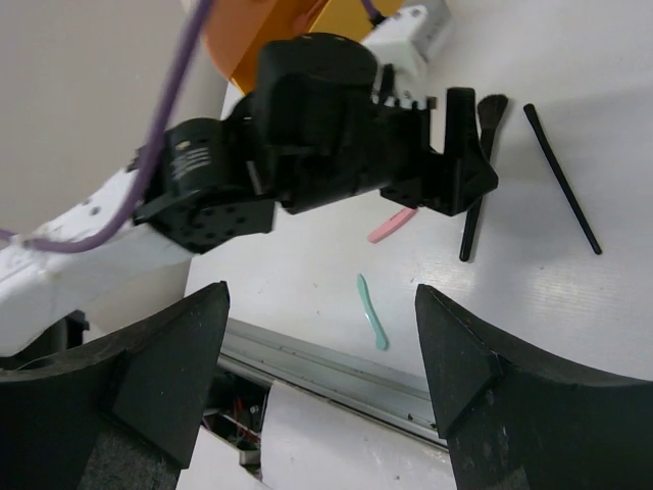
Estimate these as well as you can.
[INFO] the spot at (159, 41) distance from lens: 34.0 inches
[INFO] the spot at (117, 132) distance from viewpoint: 31.8 inches
[INFO] point-to-point distance the spot at (203, 94)–the spot at (464, 372): 39.1 inches
[INFO] direct distance the spot at (328, 233)–the spot at (556, 267): 12.3 inches
[INFO] measured depth of the spot at (203, 94): 37.2 inches
